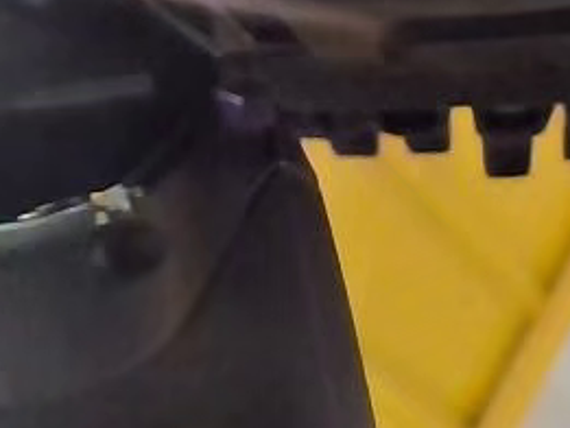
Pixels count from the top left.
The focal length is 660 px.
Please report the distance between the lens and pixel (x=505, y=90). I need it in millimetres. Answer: 63 millimetres
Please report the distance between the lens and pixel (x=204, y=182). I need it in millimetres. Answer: 69 millimetres
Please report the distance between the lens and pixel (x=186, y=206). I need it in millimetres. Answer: 67 millimetres
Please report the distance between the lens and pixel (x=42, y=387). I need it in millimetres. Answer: 67 millimetres
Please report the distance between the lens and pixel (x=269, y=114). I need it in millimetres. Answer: 73 millimetres
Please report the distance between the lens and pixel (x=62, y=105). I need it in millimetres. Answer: 68 millimetres
